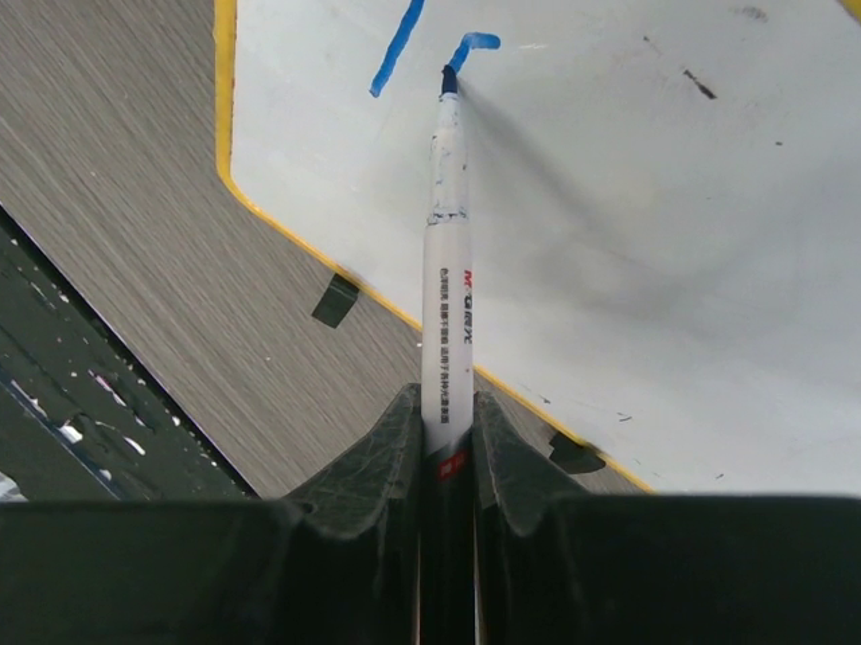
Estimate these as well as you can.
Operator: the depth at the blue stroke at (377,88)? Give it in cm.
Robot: 14.2 cm
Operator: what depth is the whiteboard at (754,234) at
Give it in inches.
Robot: 4.7 in
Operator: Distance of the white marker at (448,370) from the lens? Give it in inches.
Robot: 4.5 in
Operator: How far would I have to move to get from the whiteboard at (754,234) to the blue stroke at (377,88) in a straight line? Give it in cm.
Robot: 9.3 cm
